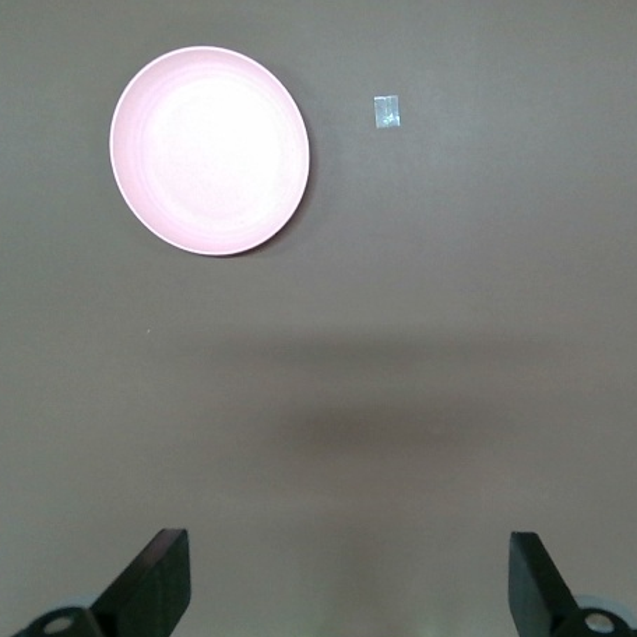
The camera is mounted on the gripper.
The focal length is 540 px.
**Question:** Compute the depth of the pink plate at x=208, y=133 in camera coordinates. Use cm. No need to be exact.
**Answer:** 55 cm

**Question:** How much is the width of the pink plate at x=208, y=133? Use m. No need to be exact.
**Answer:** 0.20 m

